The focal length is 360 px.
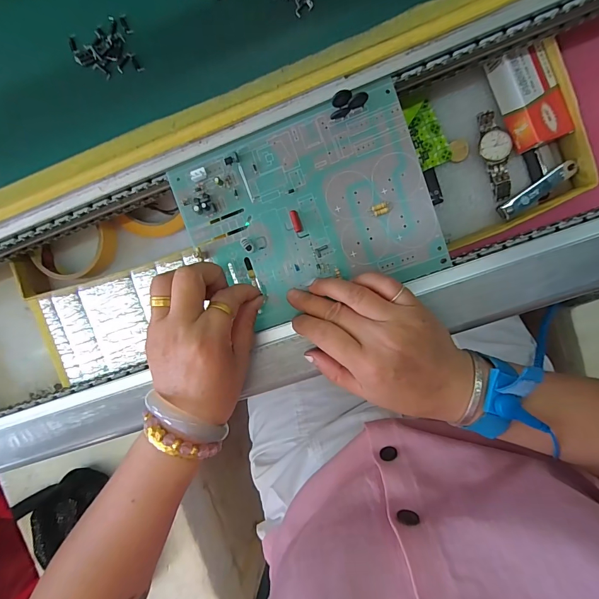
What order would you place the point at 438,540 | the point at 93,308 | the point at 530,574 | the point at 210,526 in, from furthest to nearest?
the point at 210,526 > the point at 93,308 > the point at 438,540 > the point at 530,574

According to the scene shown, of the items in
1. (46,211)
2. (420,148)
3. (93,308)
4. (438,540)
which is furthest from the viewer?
(93,308)

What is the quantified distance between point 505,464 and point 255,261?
255mm

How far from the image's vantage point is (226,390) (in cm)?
25.1

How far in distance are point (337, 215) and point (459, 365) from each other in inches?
5.57

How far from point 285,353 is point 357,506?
0.130m

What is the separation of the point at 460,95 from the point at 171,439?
38.0 cm

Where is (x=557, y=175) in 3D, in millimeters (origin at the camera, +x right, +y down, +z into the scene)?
(231, -111, 325)

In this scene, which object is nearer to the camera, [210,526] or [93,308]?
[93,308]

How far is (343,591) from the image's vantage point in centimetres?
21.8

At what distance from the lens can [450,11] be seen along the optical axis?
24.8cm

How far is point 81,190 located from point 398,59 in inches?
10.41

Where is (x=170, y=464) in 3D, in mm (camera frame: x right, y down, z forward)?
(-91, 116, 256)

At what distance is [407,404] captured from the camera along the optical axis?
25.2cm

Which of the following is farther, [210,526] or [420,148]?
[210,526]

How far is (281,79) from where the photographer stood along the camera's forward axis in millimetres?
264

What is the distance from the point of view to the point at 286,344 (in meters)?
0.286

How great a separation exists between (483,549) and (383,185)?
24.7 centimetres

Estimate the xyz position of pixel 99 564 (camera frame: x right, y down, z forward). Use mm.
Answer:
(-140, 185, 254)

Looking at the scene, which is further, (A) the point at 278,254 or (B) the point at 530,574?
(A) the point at 278,254

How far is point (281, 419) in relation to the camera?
1.503ft

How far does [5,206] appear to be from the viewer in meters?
0.298

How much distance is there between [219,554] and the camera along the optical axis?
0.613 m
